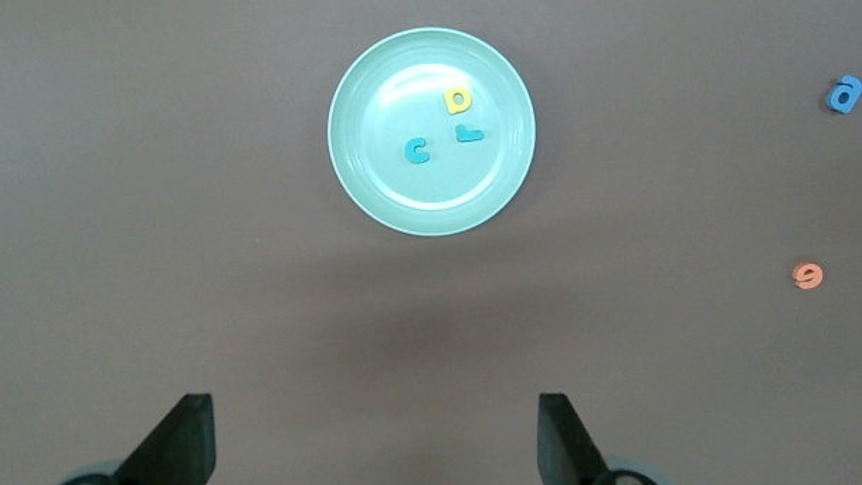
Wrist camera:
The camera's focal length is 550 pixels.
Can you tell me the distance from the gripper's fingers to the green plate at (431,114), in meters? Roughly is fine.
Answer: The green plate is located 0.40 m from the end effector's fingertips.
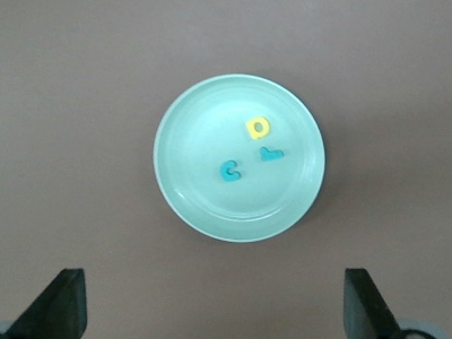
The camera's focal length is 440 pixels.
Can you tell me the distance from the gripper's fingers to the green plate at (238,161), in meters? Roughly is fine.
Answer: The green plate is located 0.36 m from the end effector's fingertips.
